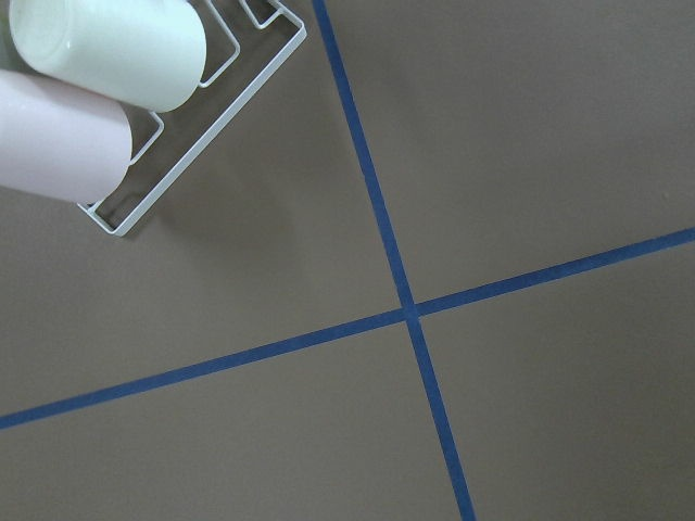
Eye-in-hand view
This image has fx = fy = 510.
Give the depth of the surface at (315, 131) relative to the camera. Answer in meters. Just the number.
0.396
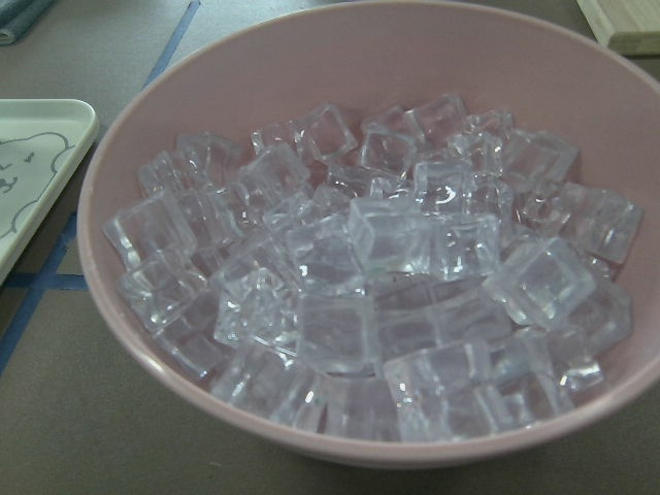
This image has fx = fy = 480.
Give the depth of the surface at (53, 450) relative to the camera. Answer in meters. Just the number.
0.200
